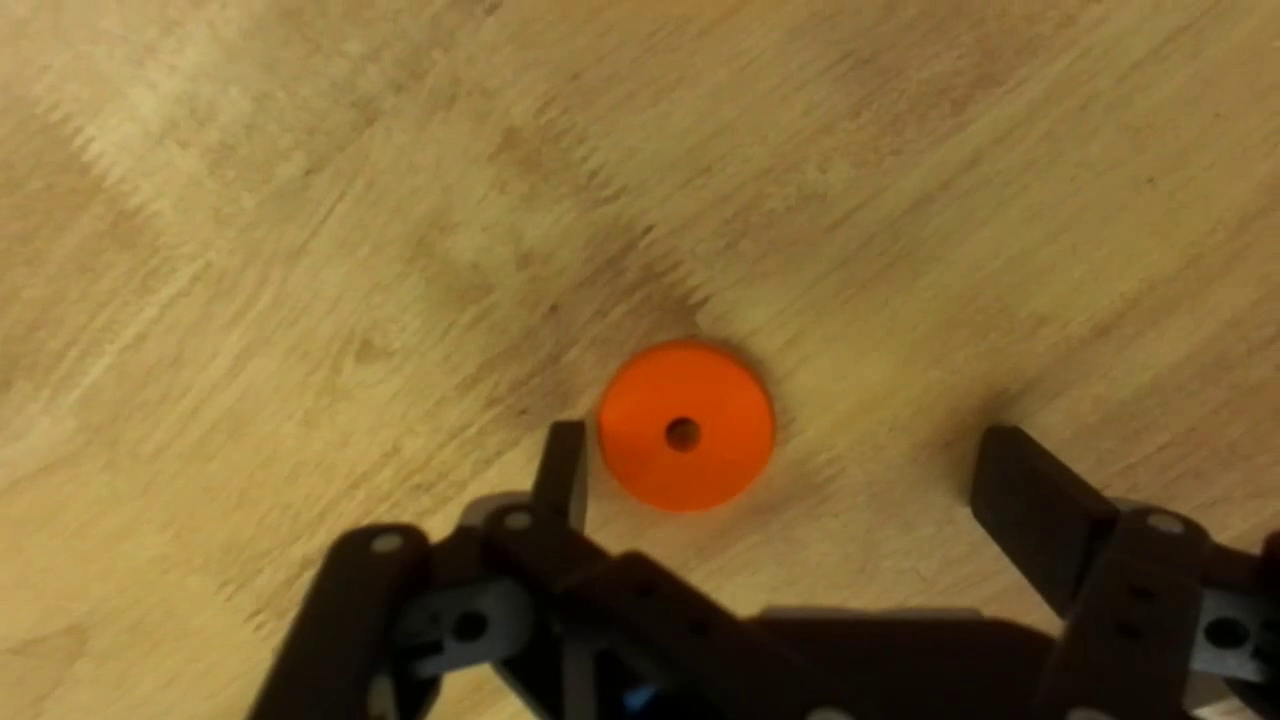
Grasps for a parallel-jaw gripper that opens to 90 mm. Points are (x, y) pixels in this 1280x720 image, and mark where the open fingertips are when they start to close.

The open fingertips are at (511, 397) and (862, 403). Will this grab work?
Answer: Yes

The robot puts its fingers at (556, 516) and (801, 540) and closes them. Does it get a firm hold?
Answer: No

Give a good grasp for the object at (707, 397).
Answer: [[550, 425], [820, 419]]

